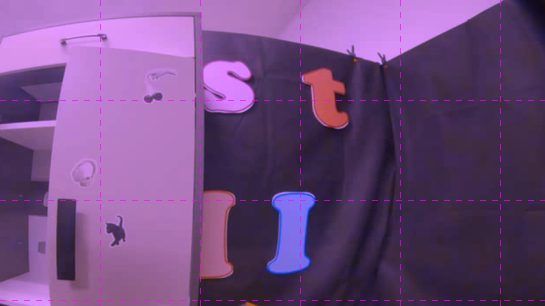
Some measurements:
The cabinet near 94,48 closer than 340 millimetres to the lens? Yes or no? no
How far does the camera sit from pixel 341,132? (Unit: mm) 1101
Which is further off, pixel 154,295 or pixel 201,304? pixel 201,304
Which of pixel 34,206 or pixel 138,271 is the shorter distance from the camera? pixel 138,271
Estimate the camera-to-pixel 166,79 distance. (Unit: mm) 513
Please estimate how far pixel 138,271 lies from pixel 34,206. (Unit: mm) 518
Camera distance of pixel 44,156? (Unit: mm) 641
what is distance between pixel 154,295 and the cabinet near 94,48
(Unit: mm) 580
